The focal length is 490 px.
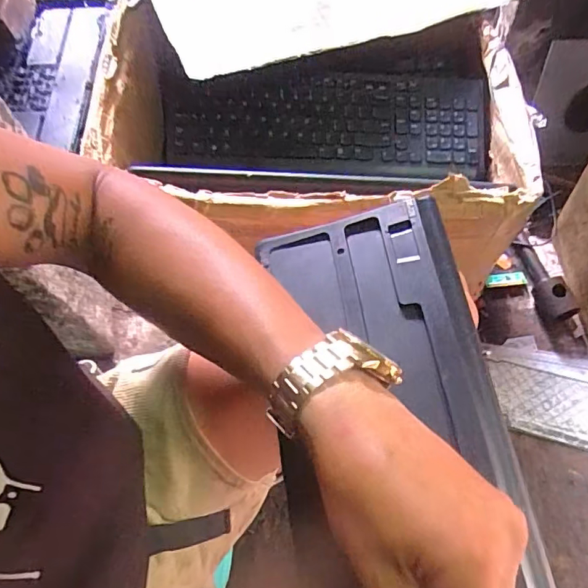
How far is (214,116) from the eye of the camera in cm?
66.0

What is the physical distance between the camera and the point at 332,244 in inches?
15.03

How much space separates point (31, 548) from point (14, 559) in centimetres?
1.1

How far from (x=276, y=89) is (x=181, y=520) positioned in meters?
0.53

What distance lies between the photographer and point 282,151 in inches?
26.58

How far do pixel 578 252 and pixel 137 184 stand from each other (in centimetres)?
73.6

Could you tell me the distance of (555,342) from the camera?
2.643 ft

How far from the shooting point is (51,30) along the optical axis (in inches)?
39.09

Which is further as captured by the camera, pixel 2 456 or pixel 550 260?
pixel 550 260

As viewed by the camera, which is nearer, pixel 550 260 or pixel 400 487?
pixel 400 487

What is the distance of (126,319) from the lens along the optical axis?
84.7 centimetres

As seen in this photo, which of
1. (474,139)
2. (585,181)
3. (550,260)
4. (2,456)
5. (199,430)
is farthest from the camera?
(550,260)

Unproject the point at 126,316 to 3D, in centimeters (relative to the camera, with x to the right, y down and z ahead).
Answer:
(-26.6, 4.3, 85.2)

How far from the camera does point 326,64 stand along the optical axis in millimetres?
669

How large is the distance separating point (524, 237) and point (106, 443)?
80.2cm

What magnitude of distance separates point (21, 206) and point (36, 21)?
87.0 cm

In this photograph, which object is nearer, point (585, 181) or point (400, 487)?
point (400, 487)

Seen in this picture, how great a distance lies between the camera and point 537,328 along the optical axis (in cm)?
82.4

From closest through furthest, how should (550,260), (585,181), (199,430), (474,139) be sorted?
(199,430) → (474,139) → (585,181) → (550,260)

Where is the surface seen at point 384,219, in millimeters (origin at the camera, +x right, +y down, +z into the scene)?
(72, -55, 374)

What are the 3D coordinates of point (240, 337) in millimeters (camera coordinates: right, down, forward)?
(-25, 24, 260)

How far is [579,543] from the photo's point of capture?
66.3 centimetres

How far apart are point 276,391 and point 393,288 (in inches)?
5.76
